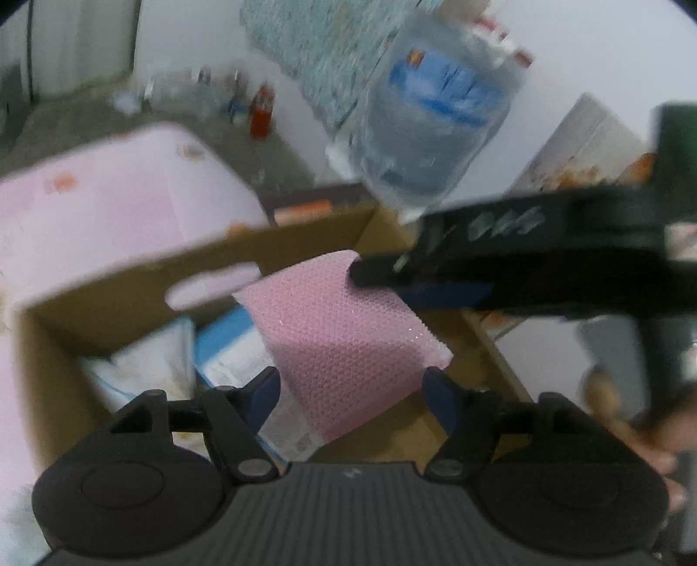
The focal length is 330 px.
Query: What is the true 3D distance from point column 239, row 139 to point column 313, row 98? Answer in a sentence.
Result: The Euclidean distance from point column 239, row 139 to point column 313, row 98 measures 41.7 centimeters.
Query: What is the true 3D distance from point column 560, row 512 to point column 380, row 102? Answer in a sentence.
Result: The Euclidean distance from point column 560, row 512 to point column 380, row 102 measures 64.3 centimeters.
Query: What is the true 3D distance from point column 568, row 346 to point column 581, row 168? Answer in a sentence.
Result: The Euclidean distance from point column 568, row 346 to point column 581, row 168 measures 40.5 centimeters.
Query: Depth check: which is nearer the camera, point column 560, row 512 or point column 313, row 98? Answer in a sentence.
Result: Of point column 560, row 512 and point column 313, row 98, the camera is closer to point column 560, row 512.
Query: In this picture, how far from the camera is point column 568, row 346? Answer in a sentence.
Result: As far as I can tell, point column 568, row 346 is 60.6 centimeters from the camera.
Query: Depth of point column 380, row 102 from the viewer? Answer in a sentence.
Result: From the viewpoint of this photo, point column 380, row 102 is 53.7 centimeters away.
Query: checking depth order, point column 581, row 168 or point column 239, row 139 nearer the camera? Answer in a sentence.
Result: Of point column 581, row 168 and point column 239, row 139, the one in front from the camera's view is point column 581, row 168.
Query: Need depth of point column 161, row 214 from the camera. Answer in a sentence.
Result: Point column 161, row 214 sits 32.6 centimeters from the camera.
